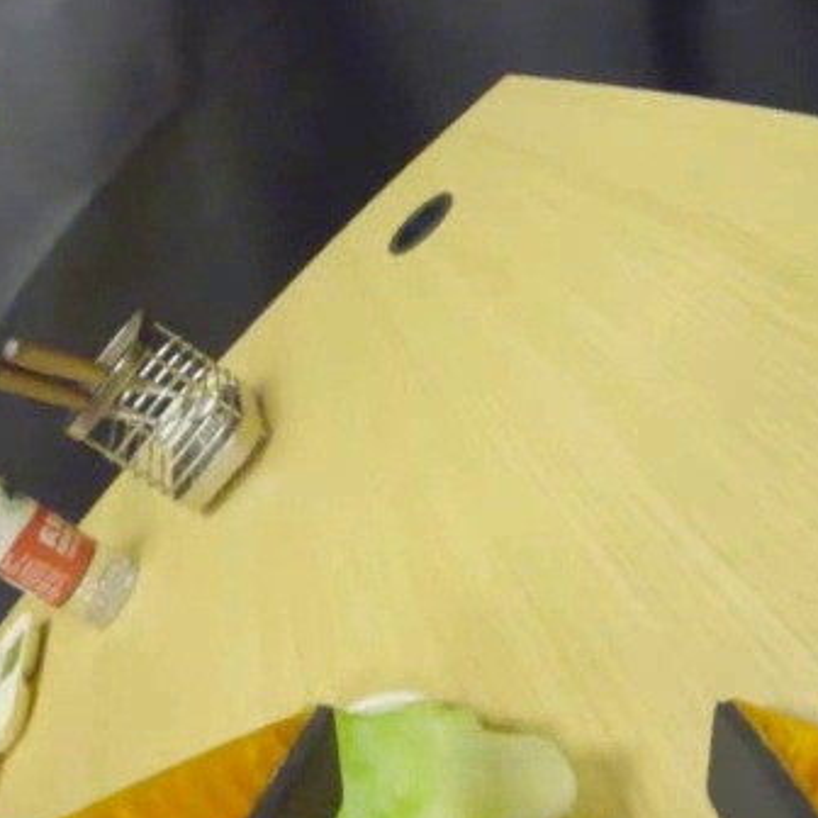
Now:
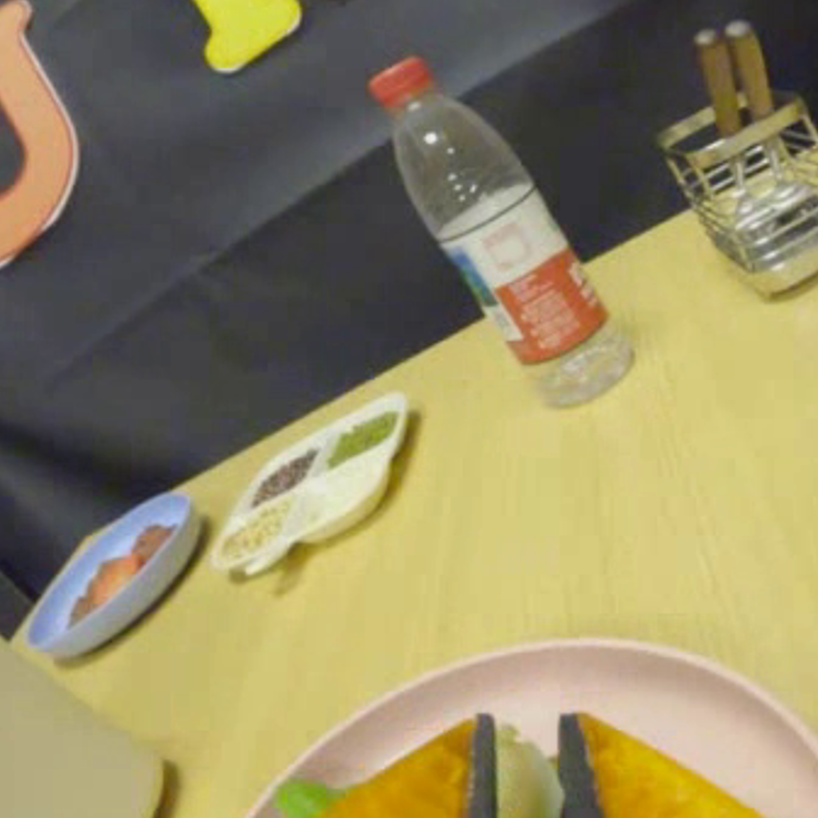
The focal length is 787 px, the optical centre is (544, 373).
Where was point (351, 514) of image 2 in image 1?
[10, 729]
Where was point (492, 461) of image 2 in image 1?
[69, 686]
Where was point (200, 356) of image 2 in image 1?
out of view
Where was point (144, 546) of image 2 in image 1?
out of view
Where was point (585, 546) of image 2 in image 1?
[94, 778]
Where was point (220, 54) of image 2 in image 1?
out of view
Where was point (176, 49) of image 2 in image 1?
out of view
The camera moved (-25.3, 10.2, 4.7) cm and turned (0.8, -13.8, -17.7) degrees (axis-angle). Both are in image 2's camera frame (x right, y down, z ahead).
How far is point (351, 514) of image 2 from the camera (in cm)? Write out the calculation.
Same point in image 1: (10, 729)
Lens distortion: too large to triangulate
Depth ~ 46.6 cm
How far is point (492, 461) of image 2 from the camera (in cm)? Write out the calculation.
Same point in image 1: (69, 686)
Lens distortion: too large to triangulate
Depth ~ 45.5 cm
